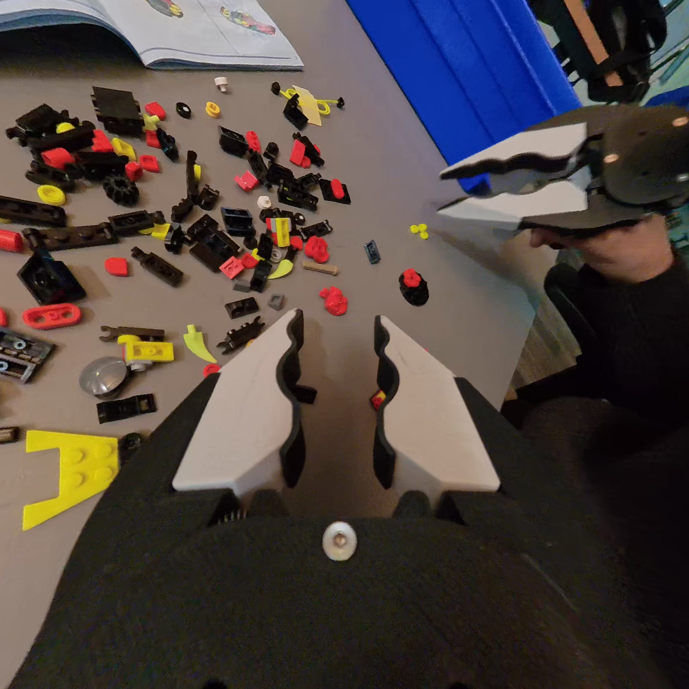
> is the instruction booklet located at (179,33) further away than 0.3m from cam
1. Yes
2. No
2. No
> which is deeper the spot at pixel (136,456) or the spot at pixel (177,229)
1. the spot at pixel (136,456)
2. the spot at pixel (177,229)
2. the spot at pixel (177,229)
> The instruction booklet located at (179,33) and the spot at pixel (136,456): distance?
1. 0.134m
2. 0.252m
2. 0.252m
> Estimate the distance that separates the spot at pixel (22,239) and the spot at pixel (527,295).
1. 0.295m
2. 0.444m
2. 0.444m
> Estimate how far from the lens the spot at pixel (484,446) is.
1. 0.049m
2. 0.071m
2. 0.071m
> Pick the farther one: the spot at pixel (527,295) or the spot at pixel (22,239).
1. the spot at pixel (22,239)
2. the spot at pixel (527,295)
2. the spot at pixel (527,295)
